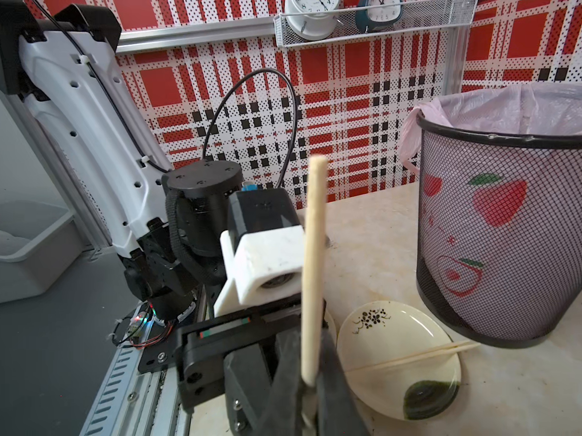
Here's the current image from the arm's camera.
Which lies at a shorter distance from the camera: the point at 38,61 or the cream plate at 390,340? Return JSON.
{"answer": "point at 38,61"}
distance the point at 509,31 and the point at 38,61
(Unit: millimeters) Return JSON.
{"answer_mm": 823}
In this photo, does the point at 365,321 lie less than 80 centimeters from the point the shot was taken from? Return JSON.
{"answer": true}
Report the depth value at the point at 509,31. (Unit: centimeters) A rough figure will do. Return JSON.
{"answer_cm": 52}
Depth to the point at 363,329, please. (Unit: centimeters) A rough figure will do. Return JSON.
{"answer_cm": 37}
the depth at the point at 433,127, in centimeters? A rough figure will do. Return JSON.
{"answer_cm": 26}
